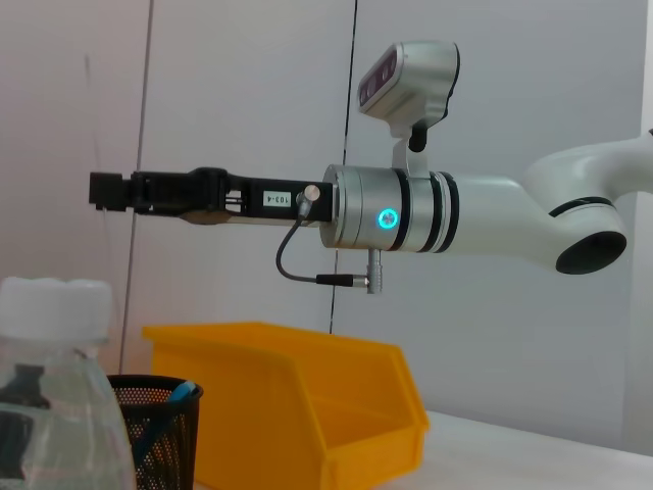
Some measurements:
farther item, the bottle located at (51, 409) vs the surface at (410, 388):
The surface at (410, 388)
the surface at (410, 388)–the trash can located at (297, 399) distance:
13.5 cm
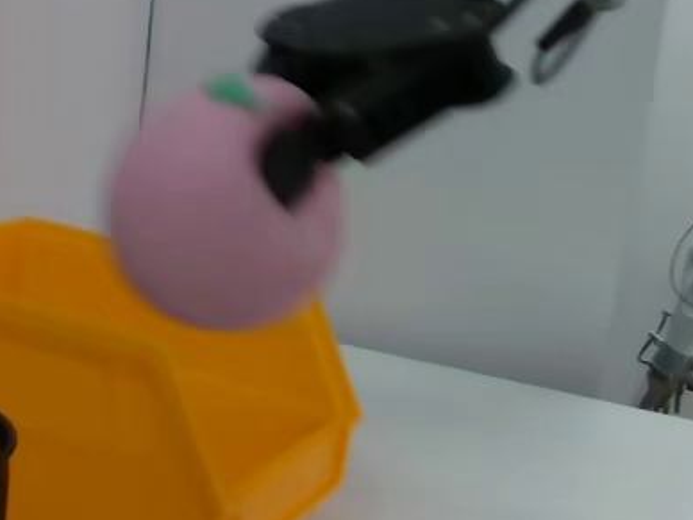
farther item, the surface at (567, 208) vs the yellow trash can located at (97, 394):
The surface at (567, 208)
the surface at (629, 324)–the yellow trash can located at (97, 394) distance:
197.5 cm
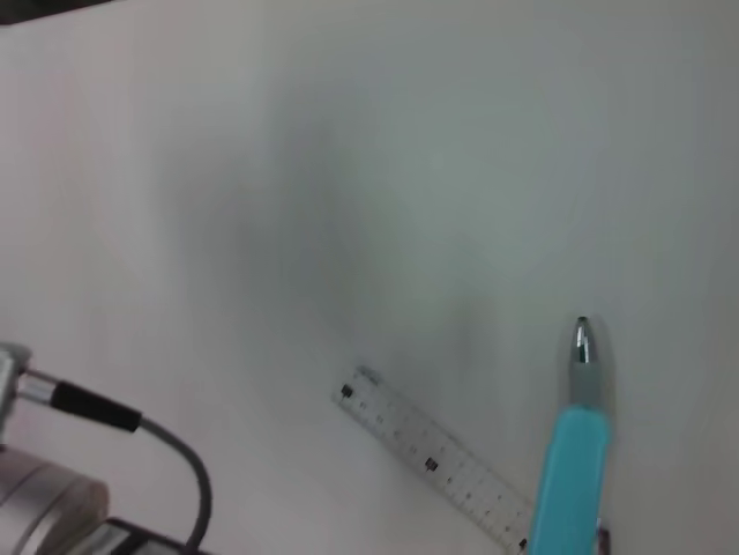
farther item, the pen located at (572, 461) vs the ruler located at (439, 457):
The ruler
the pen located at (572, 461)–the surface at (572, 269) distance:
7.0 cm
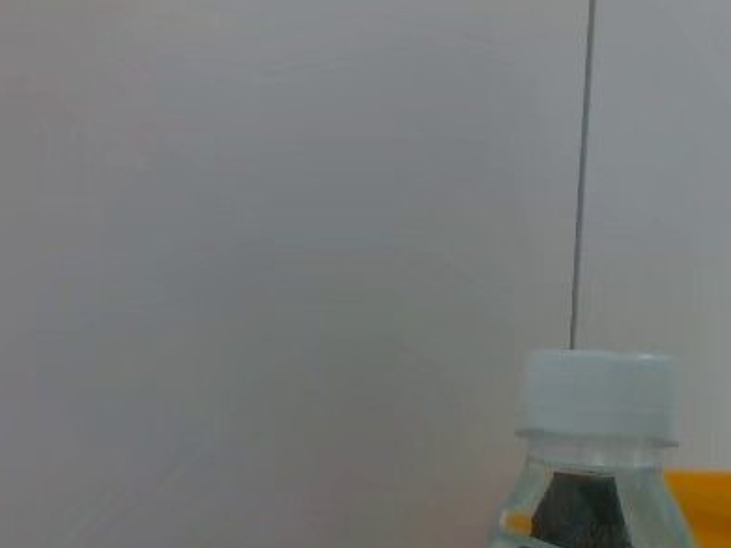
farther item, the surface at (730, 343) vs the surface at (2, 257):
The surface at (730, 343)
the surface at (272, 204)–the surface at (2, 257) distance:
13.7 cm
